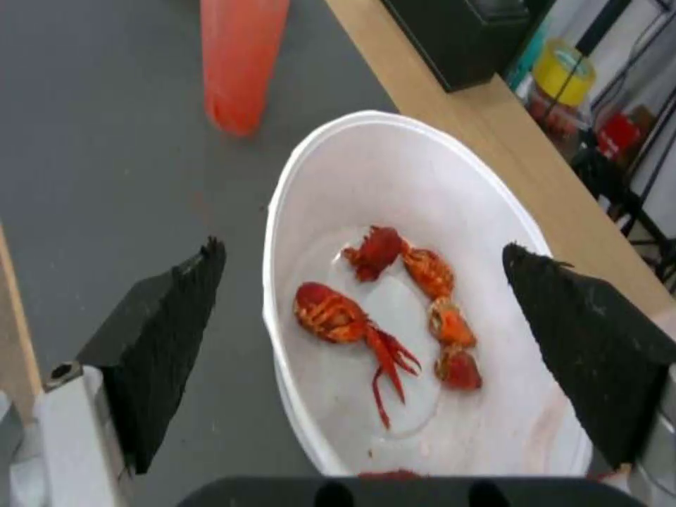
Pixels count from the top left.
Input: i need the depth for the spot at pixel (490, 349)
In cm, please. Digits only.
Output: 29.7
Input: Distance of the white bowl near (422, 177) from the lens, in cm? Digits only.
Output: 30.8
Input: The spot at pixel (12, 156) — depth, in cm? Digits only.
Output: 26.2
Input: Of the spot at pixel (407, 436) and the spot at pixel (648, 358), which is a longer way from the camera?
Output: spot at pixel (407, 436)
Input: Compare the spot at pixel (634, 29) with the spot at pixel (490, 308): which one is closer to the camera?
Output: spot at pixel (490, 308)
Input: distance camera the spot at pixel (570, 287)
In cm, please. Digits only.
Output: 9.1
